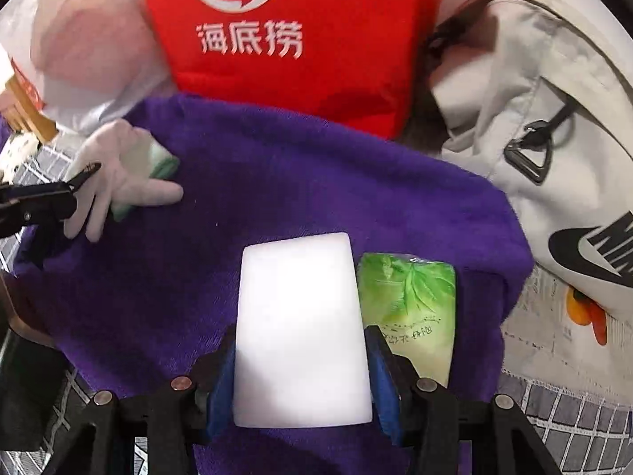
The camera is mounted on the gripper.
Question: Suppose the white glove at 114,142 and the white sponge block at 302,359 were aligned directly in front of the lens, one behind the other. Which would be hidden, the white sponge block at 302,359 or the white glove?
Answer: The white glove.

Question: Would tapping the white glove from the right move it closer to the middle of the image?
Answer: No.

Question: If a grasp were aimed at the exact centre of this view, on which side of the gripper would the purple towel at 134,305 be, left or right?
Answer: Left.

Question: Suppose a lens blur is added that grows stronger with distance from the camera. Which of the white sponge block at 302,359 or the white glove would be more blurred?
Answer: The white glove.

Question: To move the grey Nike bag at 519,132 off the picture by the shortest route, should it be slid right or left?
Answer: Right.

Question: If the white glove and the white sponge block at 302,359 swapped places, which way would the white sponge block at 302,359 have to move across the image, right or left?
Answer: Left.

